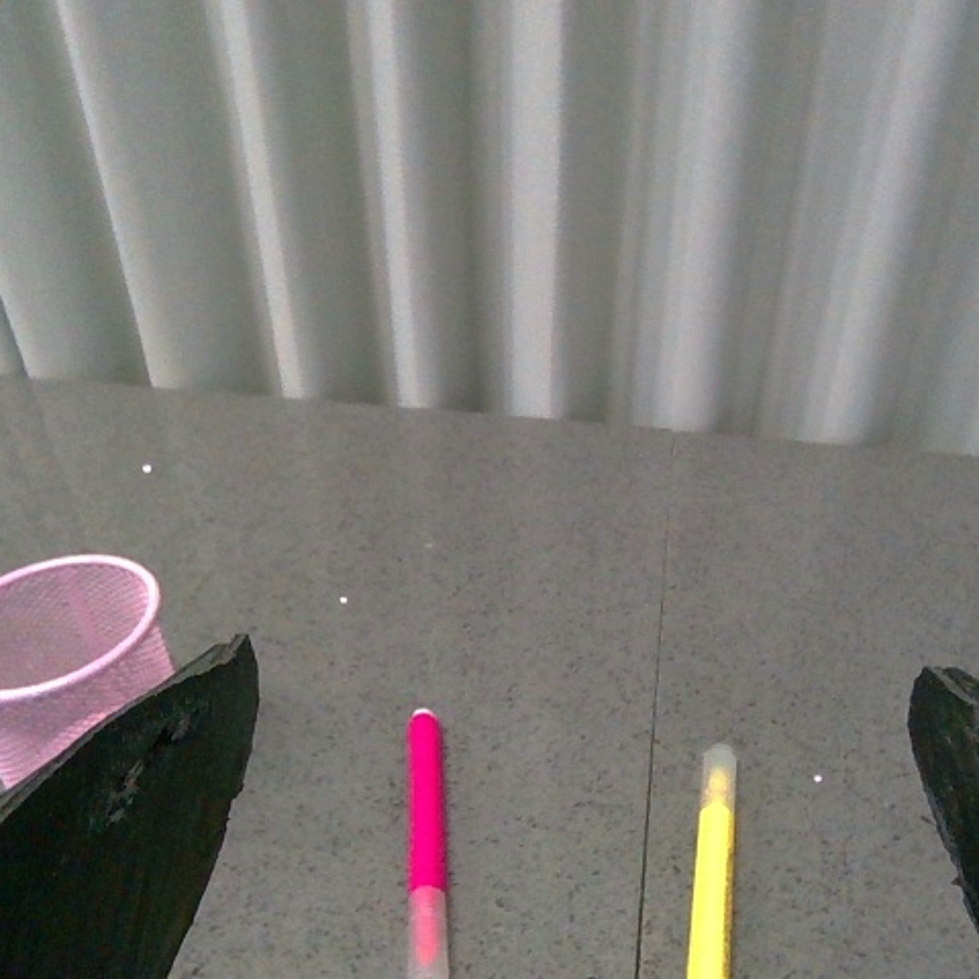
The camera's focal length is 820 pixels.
- Between the cup and the image centre, which has the smaller pixel x-coordinate, the centre or the object?
A: the centre B: the object
- B
- Which way should the camera turn, right or left, for the cup to leave the frame before whatever is at the centre of the current view does?
A: left B: right
- B
